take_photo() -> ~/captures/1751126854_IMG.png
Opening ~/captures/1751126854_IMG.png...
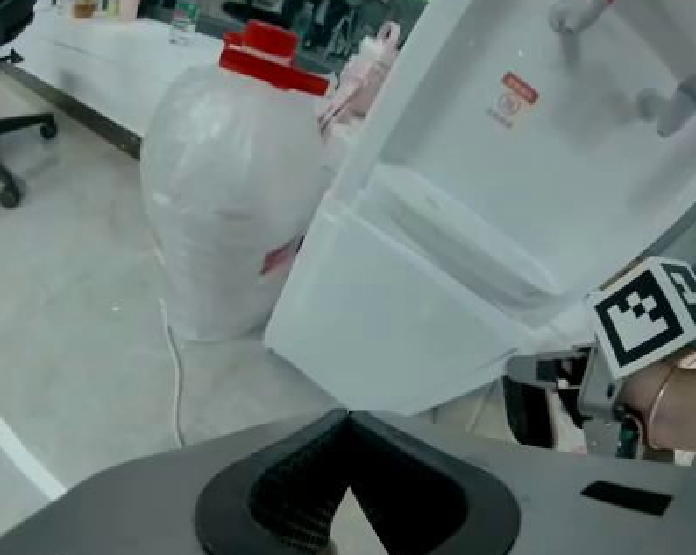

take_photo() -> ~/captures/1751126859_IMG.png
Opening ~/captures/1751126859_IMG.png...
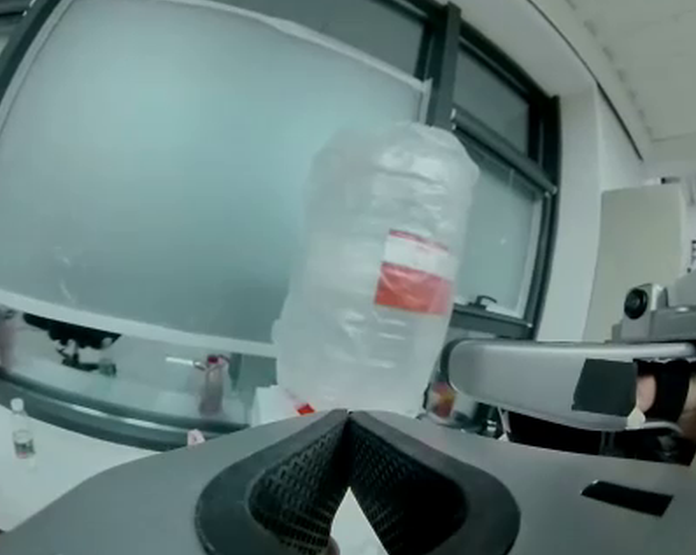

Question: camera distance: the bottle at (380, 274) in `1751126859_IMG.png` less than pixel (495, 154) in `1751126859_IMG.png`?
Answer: Yes

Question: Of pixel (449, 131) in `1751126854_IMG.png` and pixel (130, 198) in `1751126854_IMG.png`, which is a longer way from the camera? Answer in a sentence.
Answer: I'd go with pixel (130, 198) in `1751126854_IMG.png`.

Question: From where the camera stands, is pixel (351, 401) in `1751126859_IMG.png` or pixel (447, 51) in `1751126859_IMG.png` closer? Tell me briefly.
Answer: Pixel (351, 401) in `1751126859_IMG.png`, it seems.

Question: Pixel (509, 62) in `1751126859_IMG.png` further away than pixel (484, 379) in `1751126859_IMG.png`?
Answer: Yes

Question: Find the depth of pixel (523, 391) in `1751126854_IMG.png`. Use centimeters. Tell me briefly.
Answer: Roughly 56.5 centimeters from the viewpoint.

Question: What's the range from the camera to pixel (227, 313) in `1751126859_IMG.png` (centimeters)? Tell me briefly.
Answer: Estimated at 82.9 centimeters.

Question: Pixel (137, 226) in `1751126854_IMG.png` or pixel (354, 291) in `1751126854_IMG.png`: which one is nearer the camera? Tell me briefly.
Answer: Pixel (354, 291) in `1751126854_IMG.png`.

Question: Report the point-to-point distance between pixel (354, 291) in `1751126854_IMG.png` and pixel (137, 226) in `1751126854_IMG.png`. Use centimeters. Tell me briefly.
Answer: approx 64.6 centimeters

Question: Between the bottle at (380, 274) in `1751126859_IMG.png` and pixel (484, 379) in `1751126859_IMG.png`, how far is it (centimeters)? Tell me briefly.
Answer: Straight line: 23.7 centimeters.

